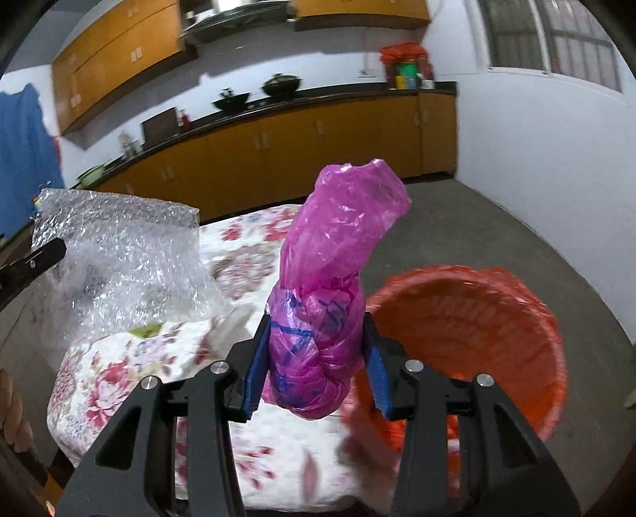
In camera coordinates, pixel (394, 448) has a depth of 15.3 centimetres.
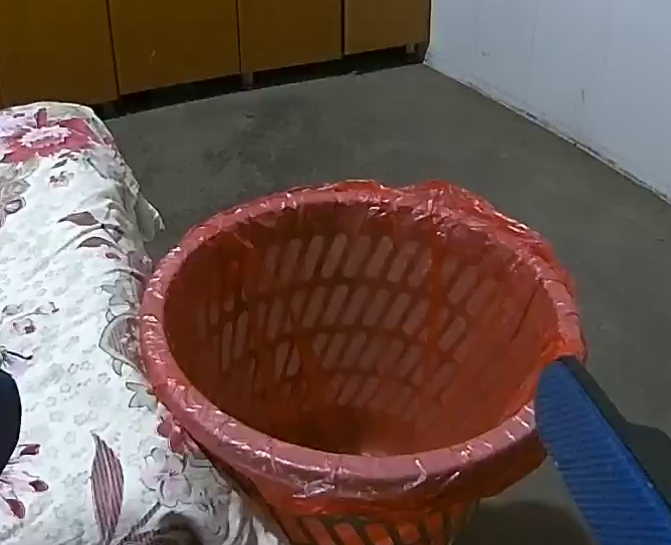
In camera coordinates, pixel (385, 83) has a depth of 211.2 centimetres.
